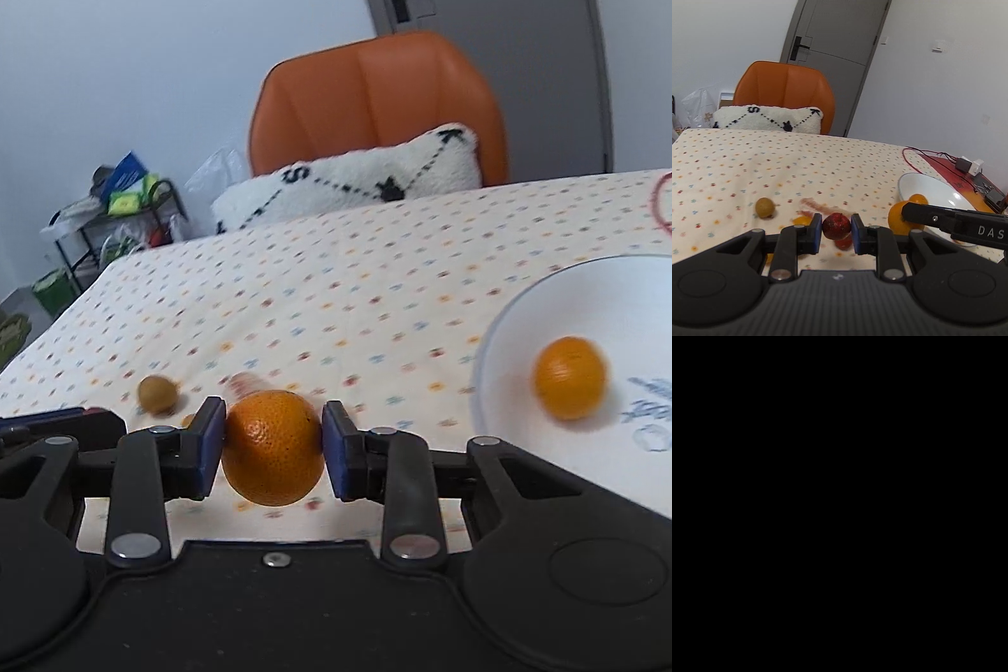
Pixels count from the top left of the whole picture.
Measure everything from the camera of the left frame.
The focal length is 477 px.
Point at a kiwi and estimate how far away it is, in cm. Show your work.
Location: (156, 393)
Opposite edges: (155, 374), (160, 415)
Size in pixels = sqrt((160 - 155)^2 + (415 - 374)^2) = 41 px
Physical size ≈ 2.7 cm
Depth = focal length * physical size / size in pixels = 477 * 2.7 / 41 = 31.4 cm
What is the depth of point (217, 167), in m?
1.731
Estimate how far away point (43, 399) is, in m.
0.366
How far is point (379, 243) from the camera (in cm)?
42.9
